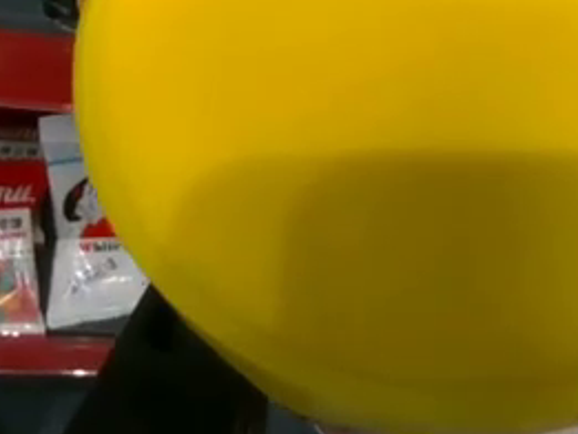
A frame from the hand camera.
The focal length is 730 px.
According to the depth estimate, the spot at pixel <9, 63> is 37.9 centimetres from the camera.
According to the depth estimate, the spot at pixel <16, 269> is 73.4 centimetres from the camera.
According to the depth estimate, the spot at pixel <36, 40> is 37.6 centimetres from the camera.
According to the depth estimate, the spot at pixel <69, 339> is 73.2 centimetres from the camera.
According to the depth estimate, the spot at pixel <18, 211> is 73.6 centimetres from the camera.
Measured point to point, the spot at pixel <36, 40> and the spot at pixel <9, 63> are 1.8 centimetres apart.
